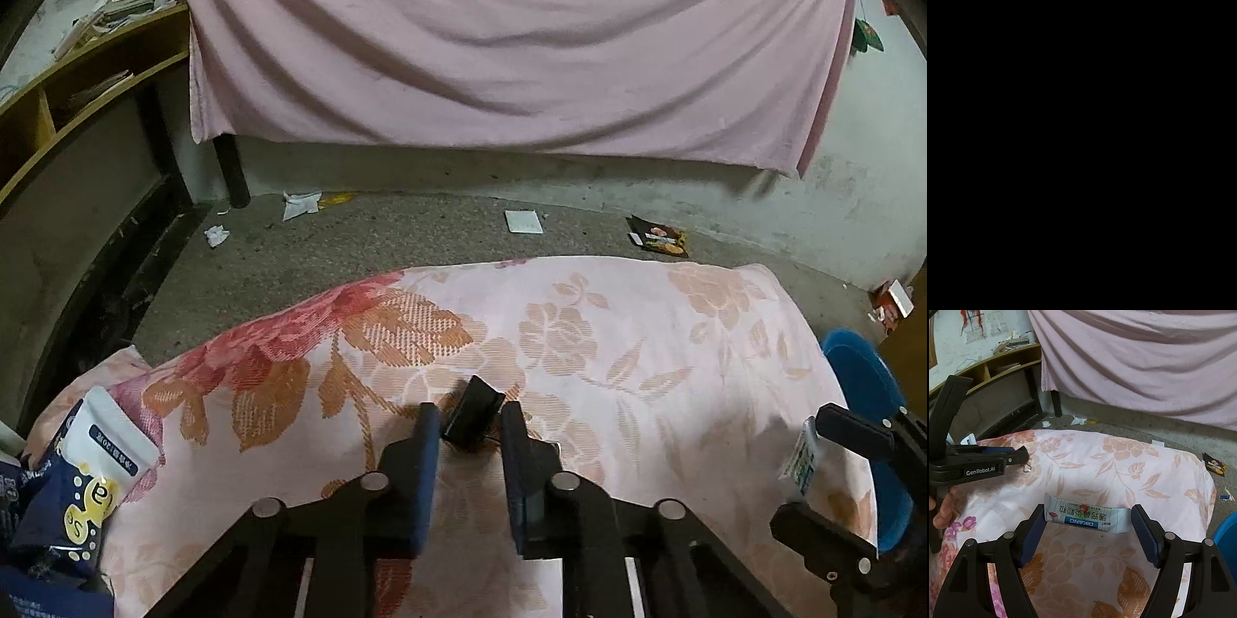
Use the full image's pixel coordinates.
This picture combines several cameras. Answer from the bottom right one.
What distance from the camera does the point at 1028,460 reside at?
8.07 inches

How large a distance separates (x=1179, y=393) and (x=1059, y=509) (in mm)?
842

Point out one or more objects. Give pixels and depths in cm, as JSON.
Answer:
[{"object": "white printed sachet", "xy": [1086, 517], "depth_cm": 11.0}]

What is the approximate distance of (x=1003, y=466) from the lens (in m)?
0.128

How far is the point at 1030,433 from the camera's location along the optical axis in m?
0.245

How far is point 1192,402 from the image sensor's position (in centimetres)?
57.4

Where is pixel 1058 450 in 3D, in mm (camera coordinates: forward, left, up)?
(206, 35, 20)

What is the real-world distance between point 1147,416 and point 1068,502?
3.185ft

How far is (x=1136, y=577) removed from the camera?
82 millimetres

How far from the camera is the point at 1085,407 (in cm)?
113.2

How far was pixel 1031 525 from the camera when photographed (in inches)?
3.22

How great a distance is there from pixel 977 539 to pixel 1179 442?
1131mm

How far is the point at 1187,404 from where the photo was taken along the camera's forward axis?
59.8cm

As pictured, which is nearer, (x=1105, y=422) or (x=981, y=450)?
(x=981, y=450)

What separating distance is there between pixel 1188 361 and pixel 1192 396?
202mm

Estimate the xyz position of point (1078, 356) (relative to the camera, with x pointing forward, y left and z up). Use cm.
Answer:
(73.4, 3.3, 67.9)

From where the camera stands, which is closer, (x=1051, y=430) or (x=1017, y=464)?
(x=1017, y=464)

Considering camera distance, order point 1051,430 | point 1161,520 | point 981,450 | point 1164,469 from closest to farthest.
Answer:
point 1161,520, point 1164,469, point 981,450, point 1051,430
